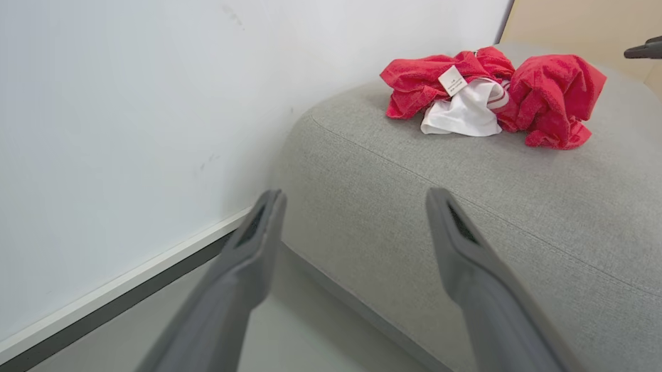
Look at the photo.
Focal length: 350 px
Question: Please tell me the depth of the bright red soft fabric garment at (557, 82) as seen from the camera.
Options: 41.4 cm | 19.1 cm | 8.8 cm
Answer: 41.4 cm

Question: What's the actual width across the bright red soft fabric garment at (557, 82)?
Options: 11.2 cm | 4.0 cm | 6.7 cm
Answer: 11.2 cm

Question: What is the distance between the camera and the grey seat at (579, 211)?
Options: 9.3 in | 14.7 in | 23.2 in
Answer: 14.7 in

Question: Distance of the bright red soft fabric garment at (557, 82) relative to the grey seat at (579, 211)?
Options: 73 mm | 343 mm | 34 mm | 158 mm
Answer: 158 mm

